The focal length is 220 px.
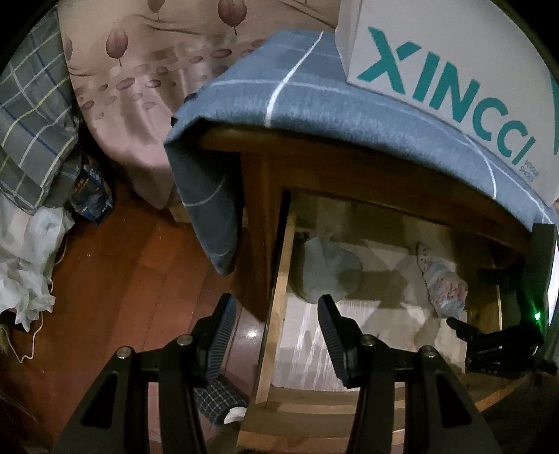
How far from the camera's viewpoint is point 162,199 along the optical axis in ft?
1.66

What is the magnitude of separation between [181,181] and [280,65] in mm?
103

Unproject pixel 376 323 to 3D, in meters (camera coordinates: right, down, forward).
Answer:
(0.134, 0.111, 0.250)

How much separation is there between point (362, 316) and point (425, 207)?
0.544 feet

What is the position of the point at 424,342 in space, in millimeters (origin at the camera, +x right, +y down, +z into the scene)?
(219, 150, 234)

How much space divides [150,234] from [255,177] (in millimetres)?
569

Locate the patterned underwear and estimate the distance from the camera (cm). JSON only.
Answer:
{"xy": [442, 279], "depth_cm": 23.6}

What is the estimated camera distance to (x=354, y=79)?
0.315 feet

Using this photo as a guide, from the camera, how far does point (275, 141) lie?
0.10m

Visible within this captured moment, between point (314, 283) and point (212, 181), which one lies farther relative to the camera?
point (314, 283)

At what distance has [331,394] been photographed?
0.19 m

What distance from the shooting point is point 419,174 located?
89 mm

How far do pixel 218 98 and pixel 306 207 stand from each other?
10.13 inches

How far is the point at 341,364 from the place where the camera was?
0.234 feet

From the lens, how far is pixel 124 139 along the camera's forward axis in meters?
0.39

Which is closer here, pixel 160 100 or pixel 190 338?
pixel 190 338

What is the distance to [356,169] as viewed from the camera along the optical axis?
10.1cm

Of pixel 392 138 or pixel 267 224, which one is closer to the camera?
pixel 392 138
